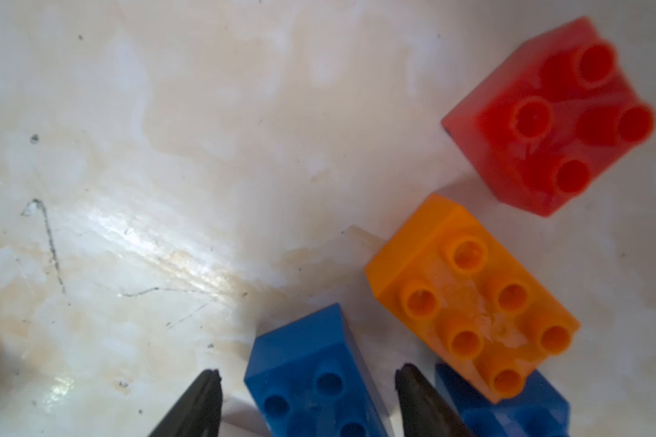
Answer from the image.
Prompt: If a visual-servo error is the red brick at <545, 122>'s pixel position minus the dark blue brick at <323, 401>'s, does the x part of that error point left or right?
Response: right

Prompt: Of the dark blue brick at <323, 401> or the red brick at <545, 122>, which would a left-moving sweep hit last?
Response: the dark blue brick

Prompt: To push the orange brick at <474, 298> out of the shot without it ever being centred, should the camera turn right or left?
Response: left

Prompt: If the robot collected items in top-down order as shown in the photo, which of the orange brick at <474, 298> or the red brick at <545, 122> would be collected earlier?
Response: the red brick

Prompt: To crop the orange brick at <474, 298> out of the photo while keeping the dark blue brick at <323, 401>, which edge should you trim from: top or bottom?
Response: top

